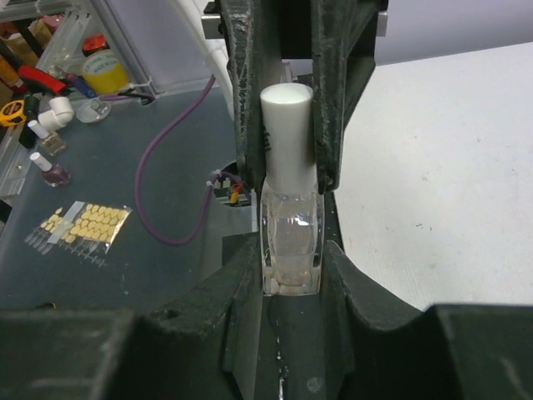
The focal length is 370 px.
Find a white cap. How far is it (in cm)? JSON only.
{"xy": [287, 97], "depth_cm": 9.9}
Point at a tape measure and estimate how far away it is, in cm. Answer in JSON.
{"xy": [12, 117], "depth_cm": 73.4}
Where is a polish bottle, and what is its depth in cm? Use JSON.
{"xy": [52, 143], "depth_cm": 67.0}
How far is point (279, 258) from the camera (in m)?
0.11
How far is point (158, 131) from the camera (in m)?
0.68
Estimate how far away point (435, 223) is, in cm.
50.7
